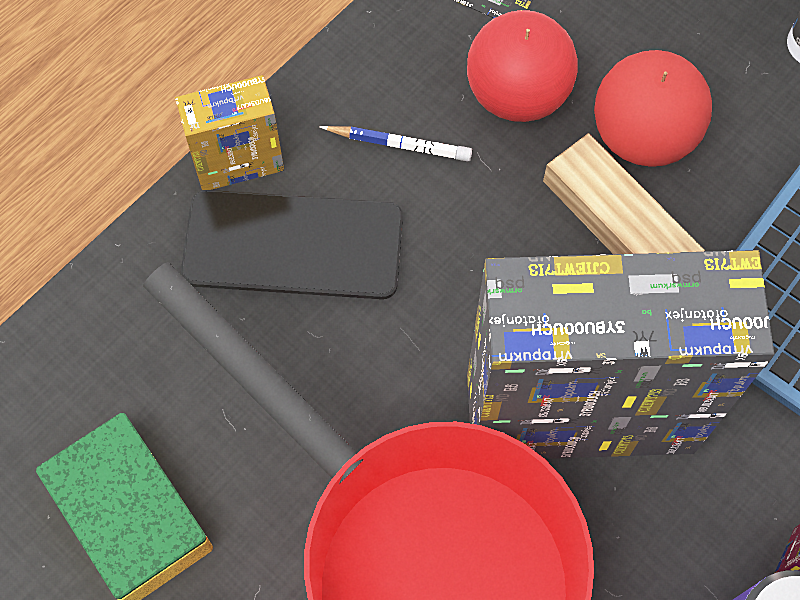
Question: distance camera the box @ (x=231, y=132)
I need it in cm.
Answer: ~89.6 centimetres

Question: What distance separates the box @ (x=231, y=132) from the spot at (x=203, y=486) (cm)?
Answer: ~24.1 centimetres

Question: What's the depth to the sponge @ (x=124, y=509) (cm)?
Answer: ~83.6 centimetres

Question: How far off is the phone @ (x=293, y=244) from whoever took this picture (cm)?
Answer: ~93.8 centimetres

